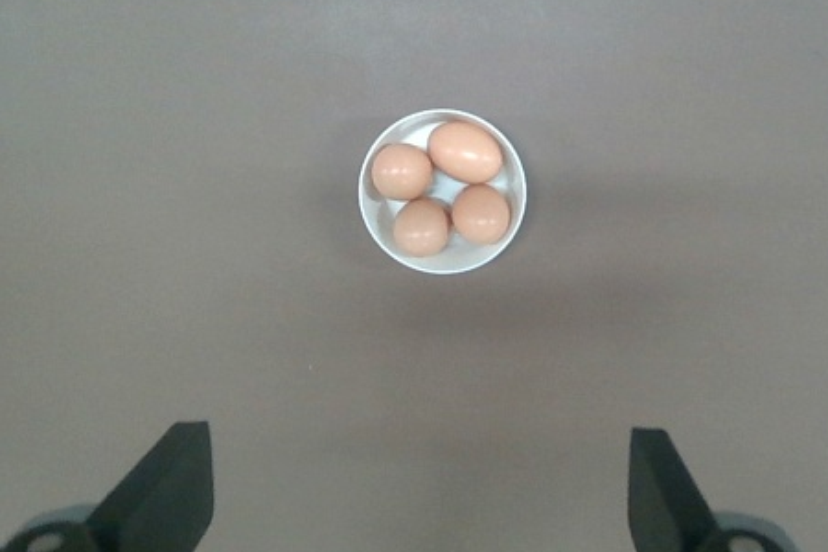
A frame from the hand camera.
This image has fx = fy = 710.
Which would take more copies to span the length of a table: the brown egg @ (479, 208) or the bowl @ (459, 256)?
The brown egg.
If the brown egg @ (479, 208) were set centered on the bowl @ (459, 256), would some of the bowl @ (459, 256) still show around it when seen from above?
Yes.
